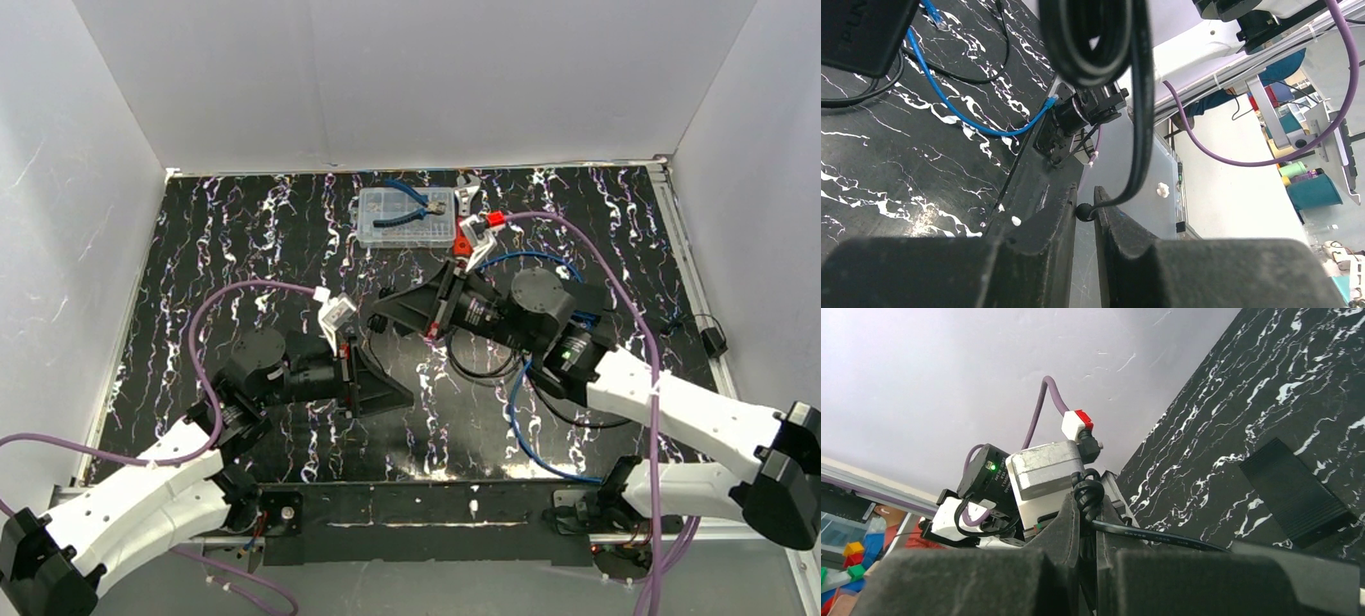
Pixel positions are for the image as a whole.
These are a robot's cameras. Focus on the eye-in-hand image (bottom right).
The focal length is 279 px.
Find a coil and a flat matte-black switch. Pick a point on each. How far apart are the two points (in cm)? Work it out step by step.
Coil: pixel (1087, 491), depth ≈ 12.2 cm
Flat matte-black switch: pixel (1295, 491), depth ≈ 34.3 cm
Difference across the image ≈ 25.6 cm
Depth difference = 34.3 − 12.2 = 22.1 cm
Straight-line distance = √(difference across the image² + depth difference²) = √(25.6² + 22.1²) = 33.8 cm
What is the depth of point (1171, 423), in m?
0.657
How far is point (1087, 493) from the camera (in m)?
0.122
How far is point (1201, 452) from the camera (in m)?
0.538
